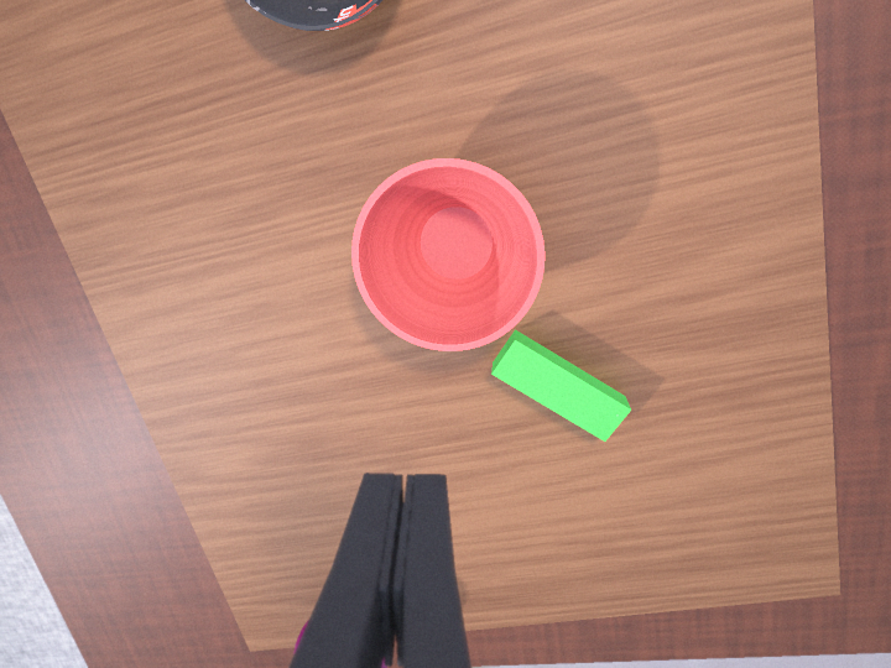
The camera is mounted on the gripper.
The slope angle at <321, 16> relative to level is 53 degrees.
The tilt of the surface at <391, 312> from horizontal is 76 degrees.
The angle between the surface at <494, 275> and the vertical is 35 degrees.
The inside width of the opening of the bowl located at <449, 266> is 3 inches.
